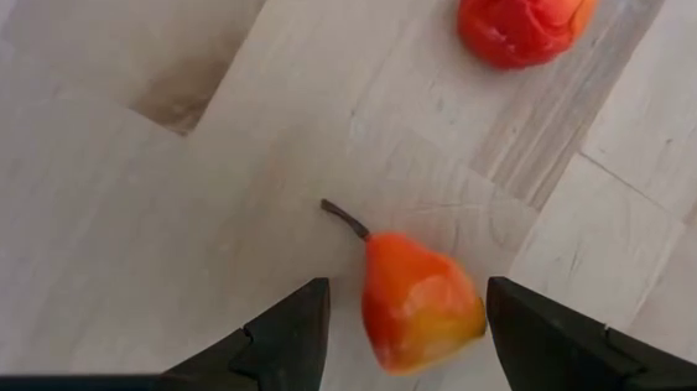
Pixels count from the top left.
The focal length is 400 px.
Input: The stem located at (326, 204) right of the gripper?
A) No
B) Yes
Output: A
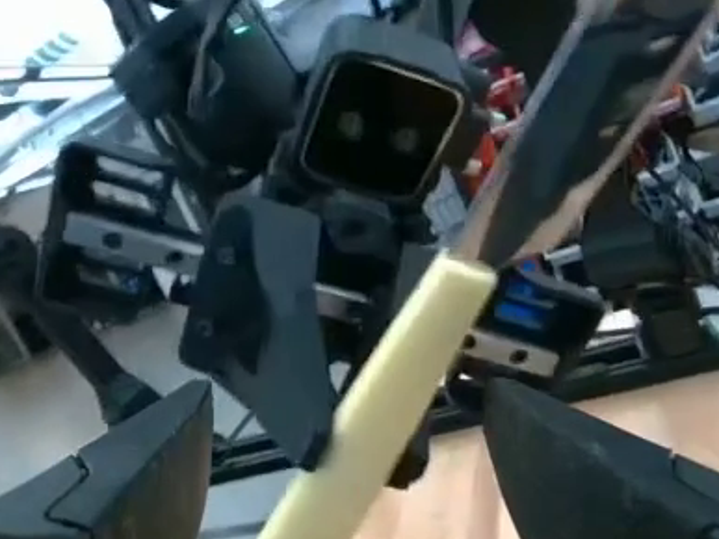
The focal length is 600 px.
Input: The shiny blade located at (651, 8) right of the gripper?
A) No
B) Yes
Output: B
